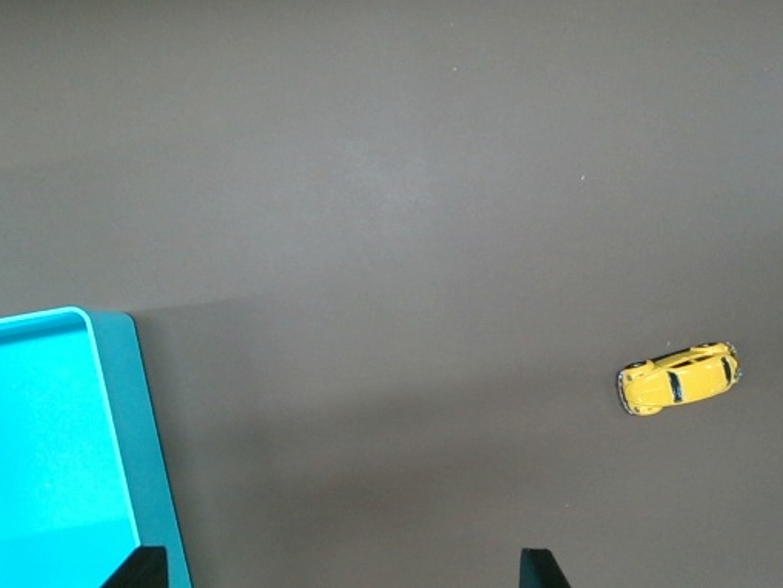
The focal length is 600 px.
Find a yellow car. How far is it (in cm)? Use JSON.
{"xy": [703, 371], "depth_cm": 52.9}
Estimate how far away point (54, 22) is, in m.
0.52
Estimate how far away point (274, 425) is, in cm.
55.7
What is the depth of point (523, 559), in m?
0.15
